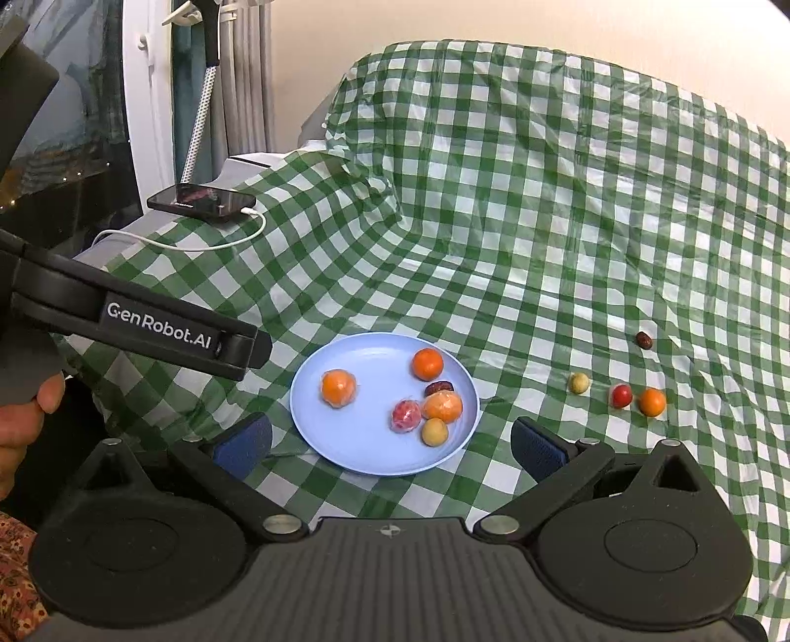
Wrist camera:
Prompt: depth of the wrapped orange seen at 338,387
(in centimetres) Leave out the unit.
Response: 37.2

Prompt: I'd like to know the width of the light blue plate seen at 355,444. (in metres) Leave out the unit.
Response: 0.198

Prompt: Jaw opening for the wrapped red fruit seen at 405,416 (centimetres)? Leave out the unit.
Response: 3.1

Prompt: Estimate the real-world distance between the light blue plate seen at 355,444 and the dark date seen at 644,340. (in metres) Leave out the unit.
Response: 0.457

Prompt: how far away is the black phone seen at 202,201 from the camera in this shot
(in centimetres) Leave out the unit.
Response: 41.9

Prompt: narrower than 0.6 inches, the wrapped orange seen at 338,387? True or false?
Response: false

